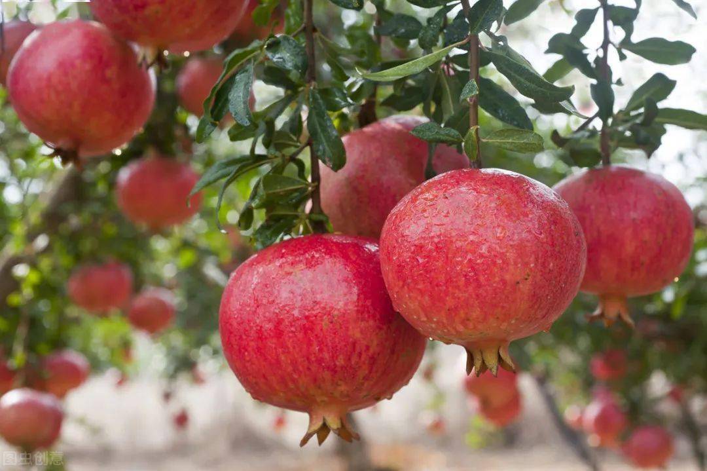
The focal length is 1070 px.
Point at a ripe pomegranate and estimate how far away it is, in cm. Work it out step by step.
Location: (317, 330)
Edge pixels: (249, 259), (383, 398)
Span in pixels = √((383 − 249)² + (398 − 259)²) = 193 px
Physical span ≈ 9.1 cm
Distance = focal length × physical span / span in pixels = 1070 × 9.1 / 193 = 50.5 cm
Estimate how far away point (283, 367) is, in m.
0.497
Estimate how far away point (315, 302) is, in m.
0.495
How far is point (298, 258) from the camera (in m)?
0.509
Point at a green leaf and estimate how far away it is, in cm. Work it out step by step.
Location: (410, 67)
Edge pixels: (364, 78), (461, 42)
Span in pixels = √((461 − 364)² + (78 − 42)²) = 103 px
Physical span ≈ 4.7 cm
Distance = focal length × physical span / span in pixels = 1070 × 4.7 / 103 = 48.8 cm
